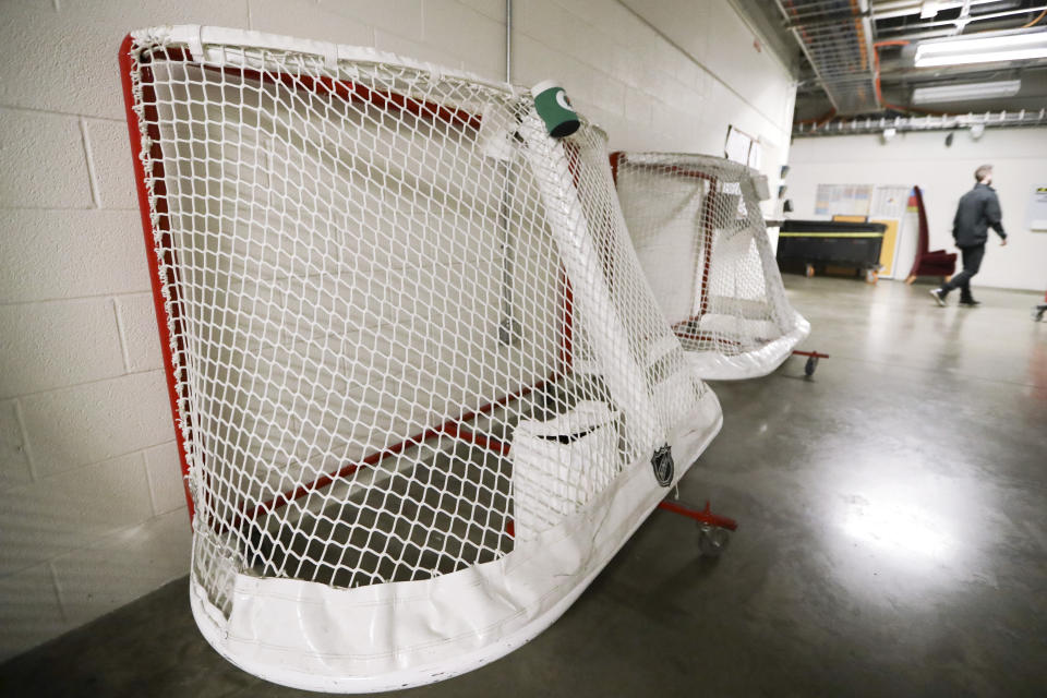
1. Which of the red goal frame at (176, 322) and the white goal net at (708, 260) is at the greater distance from the camera?
the white goal net
2. How wide does the red goal frame at (176, 322) measure?
roughly 1.49 m
